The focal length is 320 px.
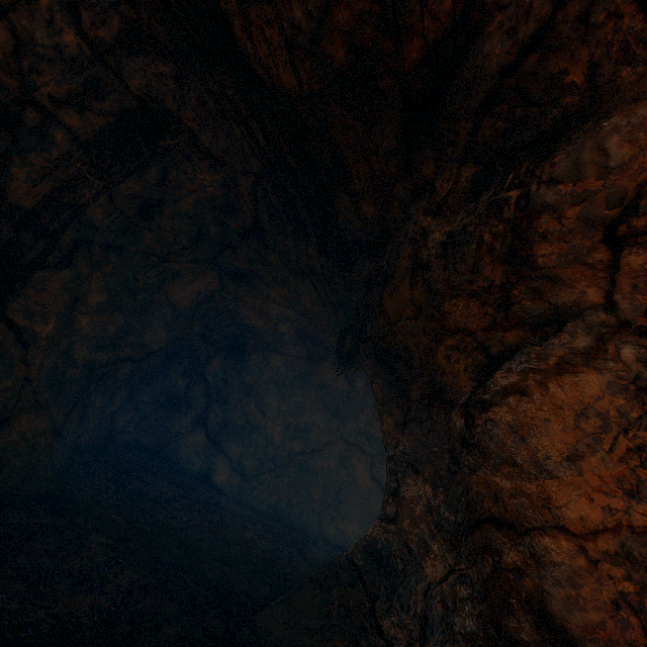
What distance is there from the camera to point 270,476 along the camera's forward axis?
29.1 ft

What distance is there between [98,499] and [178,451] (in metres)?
4.23

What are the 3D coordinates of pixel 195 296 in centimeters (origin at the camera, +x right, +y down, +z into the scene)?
(-291, -61, 735)

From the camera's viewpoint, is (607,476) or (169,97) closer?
(607,476)

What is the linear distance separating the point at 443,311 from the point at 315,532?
7.65 metres

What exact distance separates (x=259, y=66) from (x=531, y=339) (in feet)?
10.3

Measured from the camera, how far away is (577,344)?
2.00 m

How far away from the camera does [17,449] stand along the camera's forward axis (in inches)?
151

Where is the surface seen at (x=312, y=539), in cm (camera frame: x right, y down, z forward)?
(-25, 505, 757)

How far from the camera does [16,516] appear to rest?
11.4ft

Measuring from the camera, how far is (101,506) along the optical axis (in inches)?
177

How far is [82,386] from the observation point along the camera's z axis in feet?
20.4

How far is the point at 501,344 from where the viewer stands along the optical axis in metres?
2.44

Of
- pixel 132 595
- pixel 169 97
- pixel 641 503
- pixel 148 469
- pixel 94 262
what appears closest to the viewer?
pixel 641 503

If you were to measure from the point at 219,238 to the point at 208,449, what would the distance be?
6317mm

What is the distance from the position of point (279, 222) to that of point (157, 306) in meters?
3.43

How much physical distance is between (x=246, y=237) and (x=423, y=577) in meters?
5.47

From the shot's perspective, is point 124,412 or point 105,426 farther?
point 124,412

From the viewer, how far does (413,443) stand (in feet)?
13.8

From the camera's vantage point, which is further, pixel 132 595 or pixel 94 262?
pixel 94 262

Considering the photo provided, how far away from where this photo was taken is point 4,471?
370 centimetres

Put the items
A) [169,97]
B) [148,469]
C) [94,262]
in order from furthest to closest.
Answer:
1. [148,469]
2. [94,262]
3. [169,97]

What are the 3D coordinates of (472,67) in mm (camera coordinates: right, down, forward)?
(1061, -1824, 2303)
